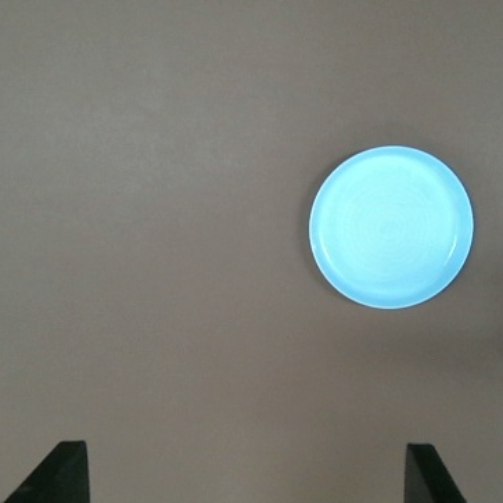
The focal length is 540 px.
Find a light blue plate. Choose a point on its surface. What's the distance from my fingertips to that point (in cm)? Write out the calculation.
Where the fingertips would meet: pixel (246, 473), depth ~ 16.4 cm
Light blue plate: pixel (391, 216), depth ~ 62.5 cm
Ahead = object depth - fingertip depth = 62.5 - 16.4 = 46.1 cm
Right of the fingertips ~ 14.0 cm
Down from the fingertips ~ -12.5 cm
Total distance = sqrt(ahead**2 + right**2 + down**2) = sqrt(46.1**2 + 14.0**2 + (-12.5)**2) = 49.8 cm
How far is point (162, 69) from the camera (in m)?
0.62
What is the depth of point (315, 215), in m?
0.62
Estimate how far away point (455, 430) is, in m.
0.66
